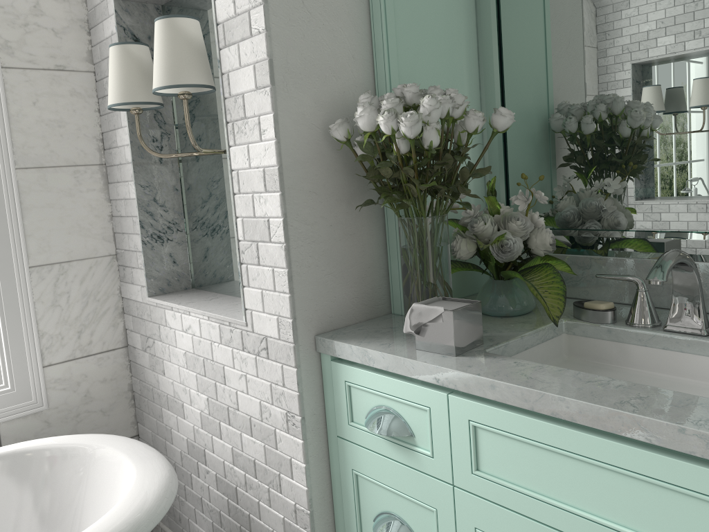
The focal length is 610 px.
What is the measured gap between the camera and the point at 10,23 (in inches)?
87.6

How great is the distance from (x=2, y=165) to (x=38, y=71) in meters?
0.38

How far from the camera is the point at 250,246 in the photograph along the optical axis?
1.71 metres

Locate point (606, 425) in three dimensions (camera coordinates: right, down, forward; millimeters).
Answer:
(433, 319, 1055)

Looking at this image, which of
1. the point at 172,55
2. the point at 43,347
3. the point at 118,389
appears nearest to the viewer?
the point at 172,55

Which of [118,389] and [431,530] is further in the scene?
[118,389]

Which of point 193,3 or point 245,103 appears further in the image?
point 193,3

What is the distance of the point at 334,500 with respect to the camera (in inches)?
67.4

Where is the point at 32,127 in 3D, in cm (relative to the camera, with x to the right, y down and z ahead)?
(-120, -42, 229)

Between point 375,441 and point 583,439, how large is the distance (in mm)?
584

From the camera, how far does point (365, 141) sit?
1487 mm

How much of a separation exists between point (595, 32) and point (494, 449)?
1171 mm

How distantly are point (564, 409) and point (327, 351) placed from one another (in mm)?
685

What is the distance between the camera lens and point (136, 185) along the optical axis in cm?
227

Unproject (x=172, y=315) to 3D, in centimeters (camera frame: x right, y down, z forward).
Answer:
(-65, 27, 218)

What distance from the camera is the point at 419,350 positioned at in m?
1.46

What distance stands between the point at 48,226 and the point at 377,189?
145cm

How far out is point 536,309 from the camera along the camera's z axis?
1.76 m

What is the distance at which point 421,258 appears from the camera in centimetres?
155

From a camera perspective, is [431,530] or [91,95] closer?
[431,530]

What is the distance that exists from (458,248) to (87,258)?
60.5 inches

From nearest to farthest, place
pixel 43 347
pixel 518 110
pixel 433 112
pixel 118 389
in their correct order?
pixel 433 112 → pixel 518 110 → pixel 43 347 → pixel 118 389

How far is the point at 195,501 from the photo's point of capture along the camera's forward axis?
2234 millimetres
